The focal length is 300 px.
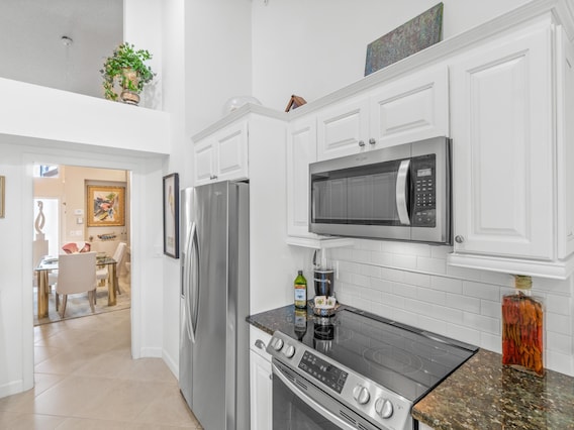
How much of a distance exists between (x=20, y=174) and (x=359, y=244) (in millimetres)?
3061

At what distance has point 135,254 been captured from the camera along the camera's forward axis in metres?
3.42

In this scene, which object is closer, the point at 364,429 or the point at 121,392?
the point at 364,429

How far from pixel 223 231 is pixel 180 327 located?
3.75ft

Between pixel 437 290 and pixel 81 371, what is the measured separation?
3407 mm

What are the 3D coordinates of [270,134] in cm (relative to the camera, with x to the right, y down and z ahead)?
(-11, -55, 207)

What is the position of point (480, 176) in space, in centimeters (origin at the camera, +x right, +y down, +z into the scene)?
(75, -15, 116)

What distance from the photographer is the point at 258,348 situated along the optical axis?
1.90m

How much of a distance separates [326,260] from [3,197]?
113 inches

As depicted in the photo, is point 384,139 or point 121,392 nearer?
point 384,139

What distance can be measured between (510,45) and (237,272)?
1.71 meters

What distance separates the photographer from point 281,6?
2.79 m

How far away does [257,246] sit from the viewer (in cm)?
202

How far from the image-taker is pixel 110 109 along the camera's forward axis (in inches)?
112

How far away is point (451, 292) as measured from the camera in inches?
62.0

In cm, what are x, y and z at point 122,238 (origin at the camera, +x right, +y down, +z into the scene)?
(-386, 56, 721)

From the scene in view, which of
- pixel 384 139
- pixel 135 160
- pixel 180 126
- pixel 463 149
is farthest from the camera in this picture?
pixel 135 160

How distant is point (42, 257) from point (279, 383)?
6.03 m

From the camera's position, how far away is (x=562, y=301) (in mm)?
1224

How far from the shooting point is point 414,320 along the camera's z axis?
174 centimetres

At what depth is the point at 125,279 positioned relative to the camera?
23.1 feet

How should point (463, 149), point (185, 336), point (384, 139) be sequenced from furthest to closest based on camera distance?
point (185, 336), point (384, 139), point (463, 149)

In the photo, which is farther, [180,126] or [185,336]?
[180,126]
